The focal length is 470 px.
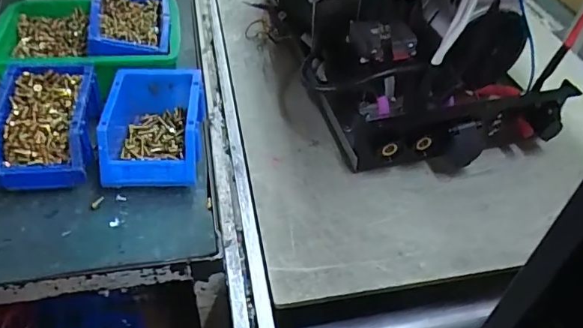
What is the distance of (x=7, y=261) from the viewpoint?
490 millimetres

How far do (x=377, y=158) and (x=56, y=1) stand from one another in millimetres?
527

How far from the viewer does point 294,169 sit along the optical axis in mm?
628

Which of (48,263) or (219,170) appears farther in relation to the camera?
(219,170)

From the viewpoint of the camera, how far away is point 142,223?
21.21 inches

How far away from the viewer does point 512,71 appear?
708 millimetres

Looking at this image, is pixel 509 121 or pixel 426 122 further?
pixel 509 121

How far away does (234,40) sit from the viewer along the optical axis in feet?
2.782

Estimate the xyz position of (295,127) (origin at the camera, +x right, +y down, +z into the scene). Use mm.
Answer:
(6, -52, 681)

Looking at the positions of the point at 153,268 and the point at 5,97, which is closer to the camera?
the point at 153,268

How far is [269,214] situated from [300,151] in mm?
111

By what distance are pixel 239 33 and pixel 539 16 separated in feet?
1.919

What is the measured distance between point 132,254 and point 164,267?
1.65 inches

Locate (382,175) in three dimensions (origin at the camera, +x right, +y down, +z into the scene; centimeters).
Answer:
(11.9, 1.5, 61.9)

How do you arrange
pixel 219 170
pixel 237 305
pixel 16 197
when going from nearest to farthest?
pixel 237 305
pixel 16 197
pixel 219 170

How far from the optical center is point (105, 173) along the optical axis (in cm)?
53.4

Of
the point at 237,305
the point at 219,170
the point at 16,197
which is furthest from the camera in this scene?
the point at 219,170

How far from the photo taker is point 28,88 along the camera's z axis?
1.874 feet

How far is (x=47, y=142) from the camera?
53.6 cm

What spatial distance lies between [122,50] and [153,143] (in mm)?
140

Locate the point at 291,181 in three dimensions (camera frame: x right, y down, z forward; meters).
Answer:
(-0.001, 0.022, 0.610)

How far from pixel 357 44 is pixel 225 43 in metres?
0.270

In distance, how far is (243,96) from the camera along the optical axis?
2.428 ft
